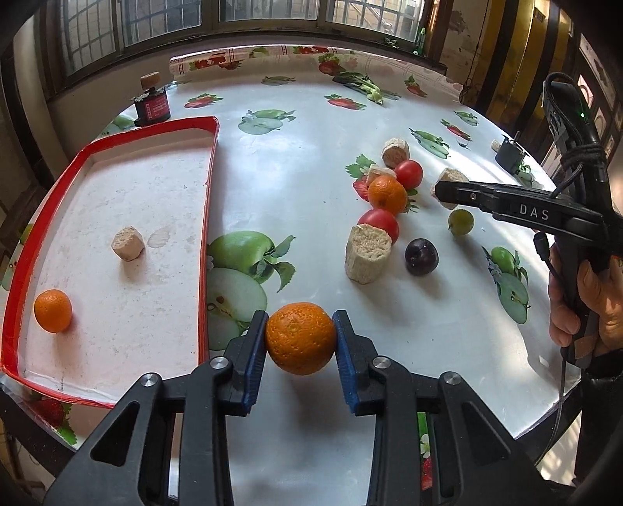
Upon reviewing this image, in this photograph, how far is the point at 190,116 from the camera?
31.6 centimetres

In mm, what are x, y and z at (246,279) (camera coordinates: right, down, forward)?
(-36, 16, 160)

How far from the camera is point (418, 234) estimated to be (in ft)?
0.649

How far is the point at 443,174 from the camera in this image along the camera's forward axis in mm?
172

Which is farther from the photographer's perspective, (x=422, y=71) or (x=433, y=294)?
(x=422, y=71)

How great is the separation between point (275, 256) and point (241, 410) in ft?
0.392

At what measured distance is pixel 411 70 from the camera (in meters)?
0.501

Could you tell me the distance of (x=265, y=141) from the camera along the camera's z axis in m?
0.267

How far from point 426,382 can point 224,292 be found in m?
0.129

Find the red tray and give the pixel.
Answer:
[202, 218]

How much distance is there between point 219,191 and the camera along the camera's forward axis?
0.210 m

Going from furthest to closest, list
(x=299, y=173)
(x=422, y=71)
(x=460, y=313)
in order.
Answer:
(x=422, y=71) > (x=299, y=173) > (x=460, y=313)

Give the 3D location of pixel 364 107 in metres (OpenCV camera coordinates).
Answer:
(0.121, -0.276, 0.375)

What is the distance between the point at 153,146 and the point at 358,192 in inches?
10.29

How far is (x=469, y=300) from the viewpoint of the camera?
16.2 cm

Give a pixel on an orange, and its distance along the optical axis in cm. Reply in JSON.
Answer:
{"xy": [300, 337], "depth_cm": 9.8}

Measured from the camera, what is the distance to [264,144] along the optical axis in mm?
262

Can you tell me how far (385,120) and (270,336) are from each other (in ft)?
1.308
